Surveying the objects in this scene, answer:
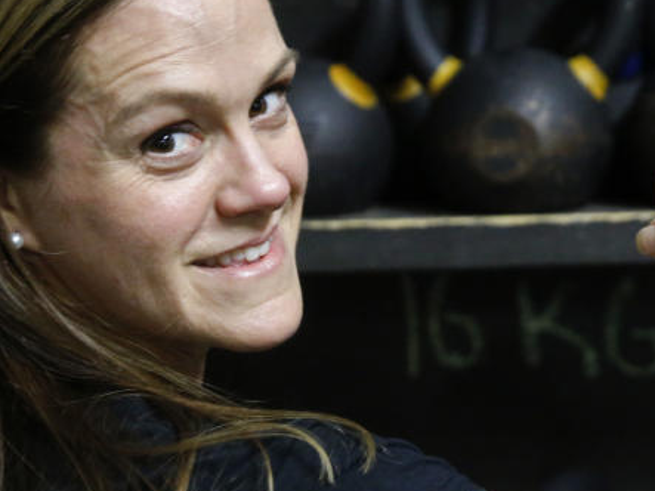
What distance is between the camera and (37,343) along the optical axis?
2.42 feet

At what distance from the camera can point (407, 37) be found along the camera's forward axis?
5.09 feet

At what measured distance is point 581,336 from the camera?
5.93 feet

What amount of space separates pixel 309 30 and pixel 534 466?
0.68 metres

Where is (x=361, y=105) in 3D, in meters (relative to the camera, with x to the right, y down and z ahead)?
(0.04, -0.15, 1.46)

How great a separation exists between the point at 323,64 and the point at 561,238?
13.3 inches

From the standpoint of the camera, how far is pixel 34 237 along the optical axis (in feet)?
2.52

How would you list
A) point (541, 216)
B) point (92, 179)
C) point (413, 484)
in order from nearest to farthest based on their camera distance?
point (413, 484) → point (92, 179) → point (541, 216)

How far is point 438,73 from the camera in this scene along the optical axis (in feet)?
5.07

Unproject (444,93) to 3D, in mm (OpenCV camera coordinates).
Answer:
(131, -168, 1473)

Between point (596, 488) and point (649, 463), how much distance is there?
0.21m

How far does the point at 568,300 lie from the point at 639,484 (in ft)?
0.93

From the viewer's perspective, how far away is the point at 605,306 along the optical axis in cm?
180

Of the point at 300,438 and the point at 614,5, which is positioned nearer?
the point at 300,438

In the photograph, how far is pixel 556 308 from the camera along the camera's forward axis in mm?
1806

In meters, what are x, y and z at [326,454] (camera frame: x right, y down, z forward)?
(0.00, 0.10, 0.64)

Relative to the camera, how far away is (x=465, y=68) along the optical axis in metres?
1.47

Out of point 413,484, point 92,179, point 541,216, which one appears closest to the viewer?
point 413,484

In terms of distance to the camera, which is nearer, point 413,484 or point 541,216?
point 413,484

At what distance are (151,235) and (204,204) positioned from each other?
3 centimetres

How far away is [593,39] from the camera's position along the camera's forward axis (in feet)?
5.00

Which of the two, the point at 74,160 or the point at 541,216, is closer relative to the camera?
the point at 74,160

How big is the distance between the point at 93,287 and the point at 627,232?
0.74 m
